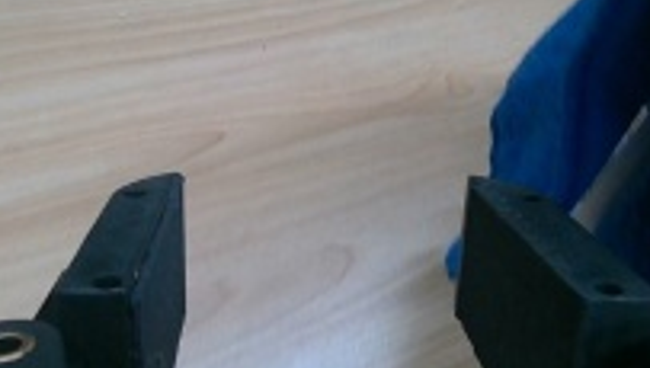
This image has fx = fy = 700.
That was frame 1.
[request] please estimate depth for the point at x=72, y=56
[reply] Roughly 10.6 inches
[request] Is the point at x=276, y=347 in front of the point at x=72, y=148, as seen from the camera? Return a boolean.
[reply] True
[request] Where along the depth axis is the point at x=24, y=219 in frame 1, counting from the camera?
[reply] Roughly 8.3 inches
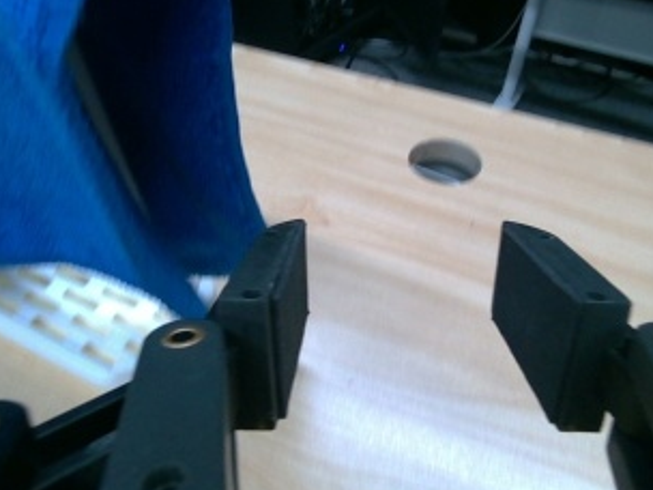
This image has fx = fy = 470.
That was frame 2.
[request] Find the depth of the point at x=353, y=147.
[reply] Roughly 12.9 inches
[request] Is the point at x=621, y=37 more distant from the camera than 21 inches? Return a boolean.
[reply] True
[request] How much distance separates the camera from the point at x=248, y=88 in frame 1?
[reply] Roughly 10.7 inches
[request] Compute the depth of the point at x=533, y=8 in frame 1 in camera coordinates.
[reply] Roughly 13.9 inches
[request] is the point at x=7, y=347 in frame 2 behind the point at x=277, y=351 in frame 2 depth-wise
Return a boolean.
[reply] True
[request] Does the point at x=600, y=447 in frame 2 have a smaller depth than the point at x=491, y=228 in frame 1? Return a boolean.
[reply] False
